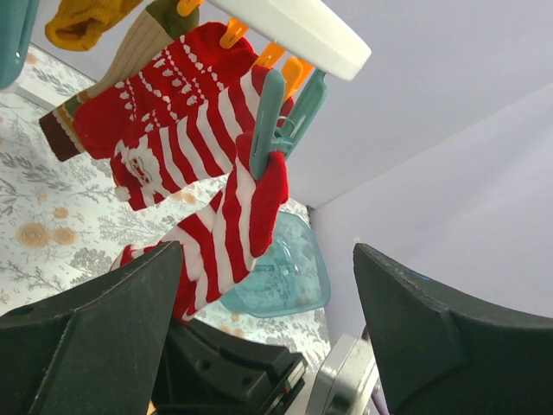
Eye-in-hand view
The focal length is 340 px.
Estimate depth: pixel (492, 309).
A. 3.0 inches B. 4.3 inches
A.
Is pixel (435, 86) set back farther from the camera than pixel (332, 162)?
A. Yes B. No
B.
Please report the distance between the lens and pixel (130, 150).
A. 14.7 inches B. 9.6 inches
A.
At what distance from the camera does pixel (53, 392) appear?
A. 0.6 inches B. 2.7 inches C. 1.2 inches
B.
how far away is pixel (536, 214) from the camera in this shot
A. 58.7 inches B. 119.2 inches C. 242.0 inches D. 28.9 inches
D.
